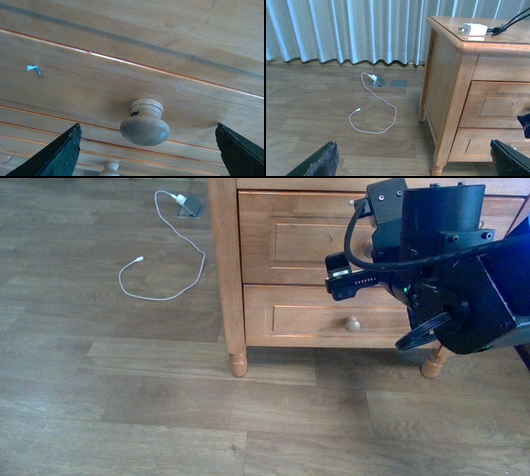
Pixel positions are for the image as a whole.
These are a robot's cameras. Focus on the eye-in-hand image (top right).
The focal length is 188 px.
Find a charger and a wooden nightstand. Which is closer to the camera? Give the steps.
Charger: pixel (473, 29), depth ≈ 43.7 cm
Wooden nightstand: pixel (449, 84), depth ≈ 51.4 cm
Compare the depths: 43.7 < 51.4
Closer: charger
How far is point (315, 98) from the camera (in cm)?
121.8
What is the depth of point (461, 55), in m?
0.427
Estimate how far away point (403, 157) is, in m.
0.813
